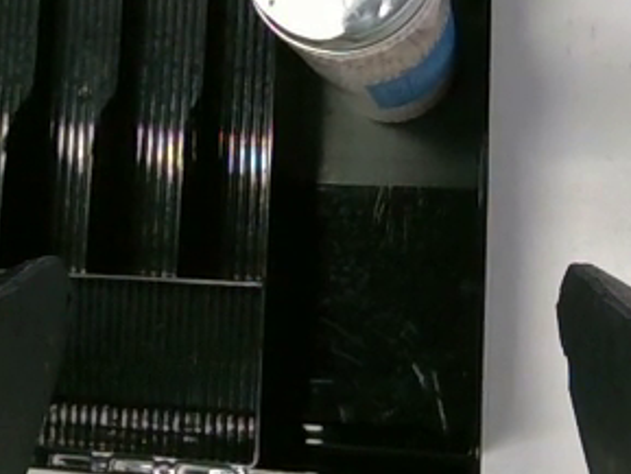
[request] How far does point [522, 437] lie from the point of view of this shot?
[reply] 37.8 centimetres
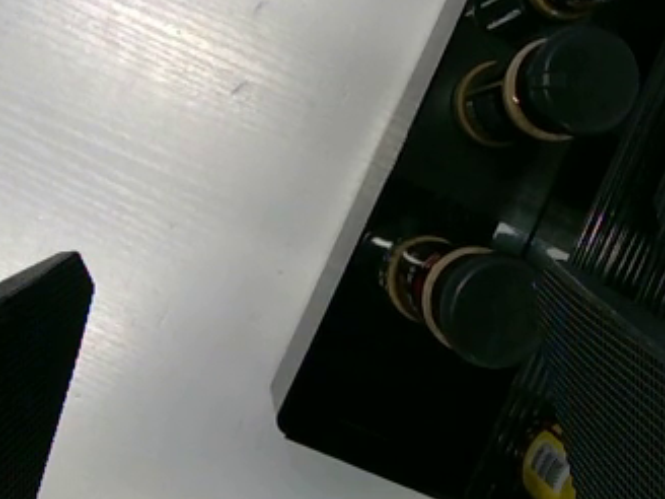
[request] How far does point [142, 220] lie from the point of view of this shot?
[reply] 36.1 centimetres
